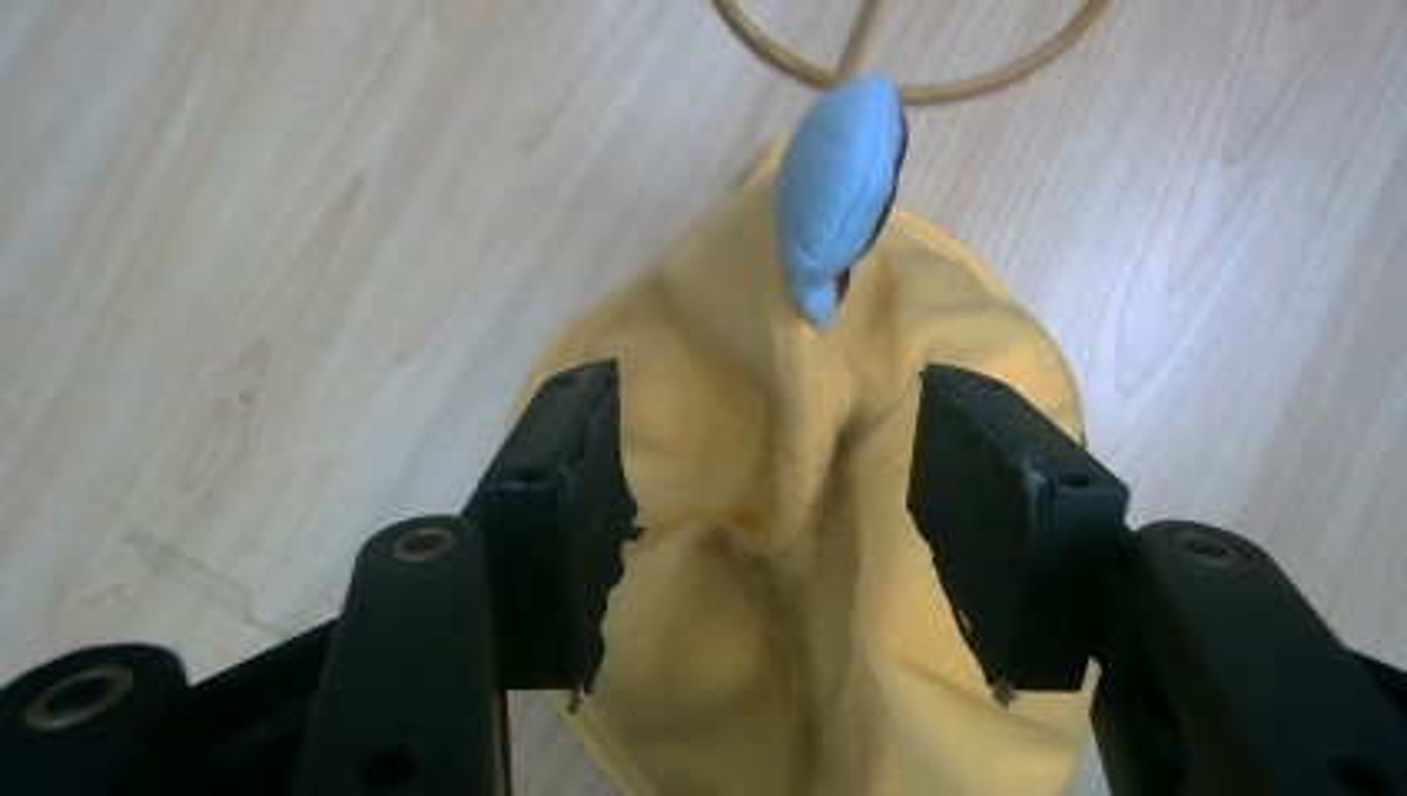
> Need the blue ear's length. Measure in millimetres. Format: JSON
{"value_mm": 33}
